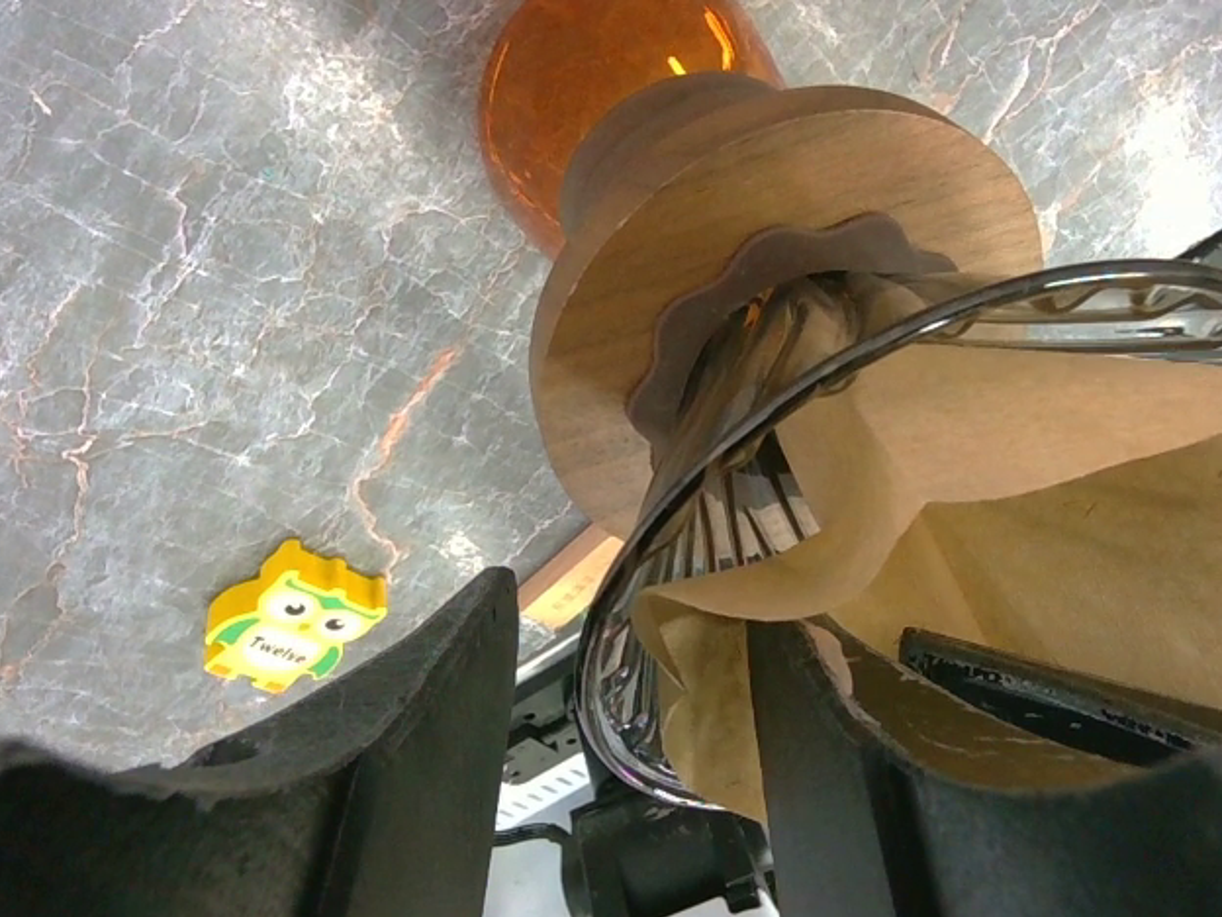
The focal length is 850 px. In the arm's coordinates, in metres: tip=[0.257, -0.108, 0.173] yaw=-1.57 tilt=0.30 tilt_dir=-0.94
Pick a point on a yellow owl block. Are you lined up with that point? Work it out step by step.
Yellow owl block: pixel (282, 622)
Going straight down, the gripper lands at: (600, 492)
Error right in the image ≈ -0.110 m
Error up in the image ≈ -0.159 m
Image right, in the arm's axes = (cos(yaw), sin(yaw)) = (cos(-1.57), sin(-1.57)) = (0.001, -1.000)
Image up, in the arm's axes = (-sin(yaw), cos(yaw)) = (1.000, 0.001)
Move = error right * image right + error up * image up = -0.110 * (0.001, -1.000) + (-0.159) * (1.000, 0.001) = (-0.159, 0.110) m
Goal = tip + move = (0.257, -0.108) + (-0.159, 0.110) = (0.098, 0.002) m
Length of the move = sqrt((-0.159)^2 + 0.110^2) = 0.193 m
Lined up (within 0.02 m)? 0.193 >= 0.02, so no
